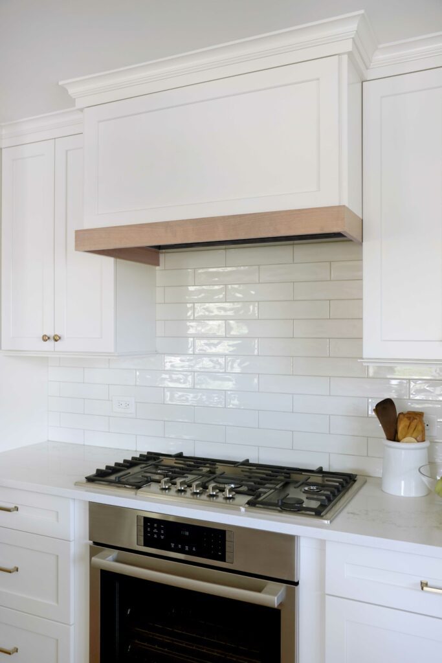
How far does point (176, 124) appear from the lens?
2020mm

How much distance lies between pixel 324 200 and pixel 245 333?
826 mm

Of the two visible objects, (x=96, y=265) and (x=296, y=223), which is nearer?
(x=296, y=223)

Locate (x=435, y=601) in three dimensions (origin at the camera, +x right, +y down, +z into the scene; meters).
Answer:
(0.59, 0.74, 1.54)

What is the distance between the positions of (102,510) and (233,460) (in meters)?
0.65

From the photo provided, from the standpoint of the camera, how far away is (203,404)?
8.34 feet

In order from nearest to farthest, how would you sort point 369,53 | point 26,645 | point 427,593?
point 427,593
point 369,53
point 26,645

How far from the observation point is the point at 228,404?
249 cm

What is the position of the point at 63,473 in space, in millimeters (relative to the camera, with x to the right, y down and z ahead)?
(-646, 584, 2318)

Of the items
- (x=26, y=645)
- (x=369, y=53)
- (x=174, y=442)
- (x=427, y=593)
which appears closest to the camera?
(x=427, y=593)

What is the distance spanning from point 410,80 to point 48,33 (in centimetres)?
118

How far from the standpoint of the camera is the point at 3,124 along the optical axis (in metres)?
2.61

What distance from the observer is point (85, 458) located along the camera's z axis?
2590 mm

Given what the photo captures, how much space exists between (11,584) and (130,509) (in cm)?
71

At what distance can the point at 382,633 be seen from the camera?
63.5 inches

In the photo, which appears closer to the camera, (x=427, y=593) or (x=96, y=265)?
(x=427, y=593)

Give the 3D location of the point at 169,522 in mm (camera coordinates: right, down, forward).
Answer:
(-173, 644, 1907)

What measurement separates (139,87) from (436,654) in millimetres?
2066

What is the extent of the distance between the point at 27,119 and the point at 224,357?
4.55ft

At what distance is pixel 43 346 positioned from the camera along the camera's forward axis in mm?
2553

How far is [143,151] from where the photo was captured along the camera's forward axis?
2074 millimetres

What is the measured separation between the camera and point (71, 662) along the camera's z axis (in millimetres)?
2109

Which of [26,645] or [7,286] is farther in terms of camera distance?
[7,286]
